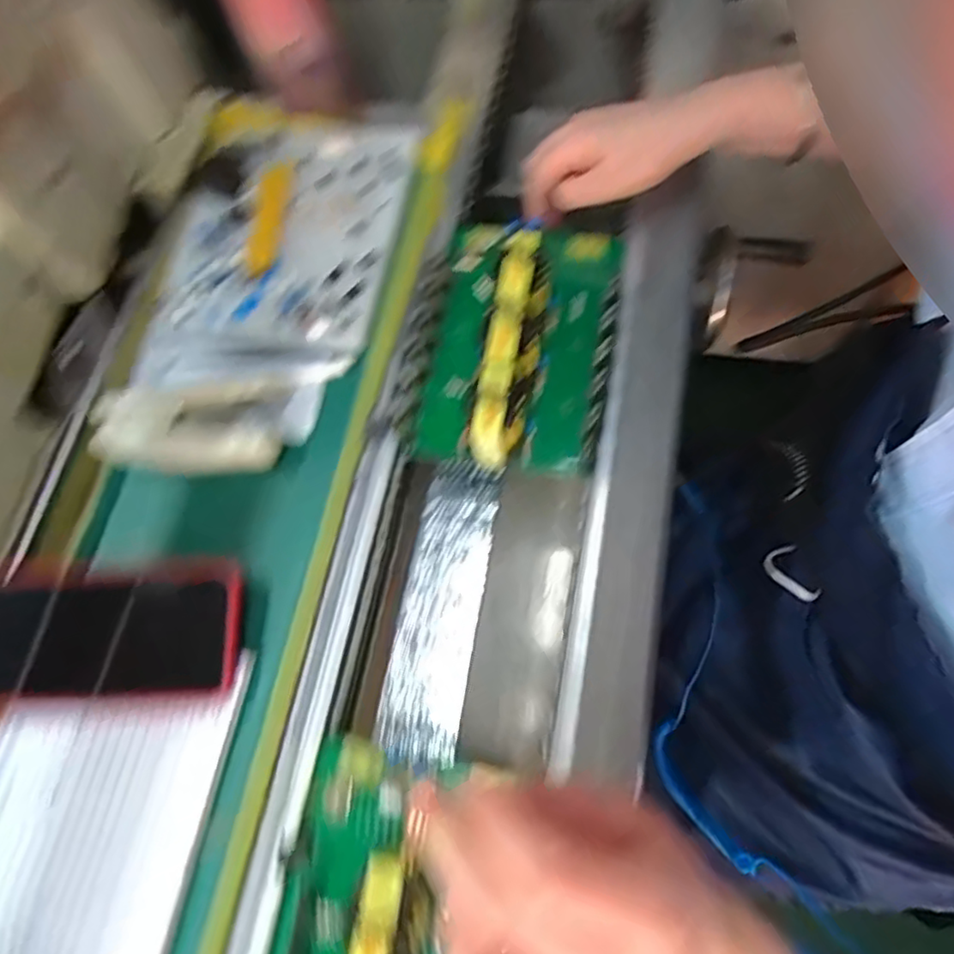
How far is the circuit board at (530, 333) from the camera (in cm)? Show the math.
Edge pixels: (537, 227), (500, 473)
True size ≈ 15.9 cm
Size in pixels = sqrt((537 - 500)^2 + (473 - 227)^2) = 249 px
Focal length ≈ 640 px
Distance = focal length * true size / size in pixels = 640 * 15.9 / 249 = 40.9 cm
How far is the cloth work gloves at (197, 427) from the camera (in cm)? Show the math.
Edge pixels: (94, 428), (283, 444)
True size ≈ 12.1 cm
Size in pixels = sqrt((283 - 94)^2 + (444 - 428)^2) = 190 px
Distance = focal length * true size / size in pixels = 640 * 12.1 / 190 = 40.8 cm
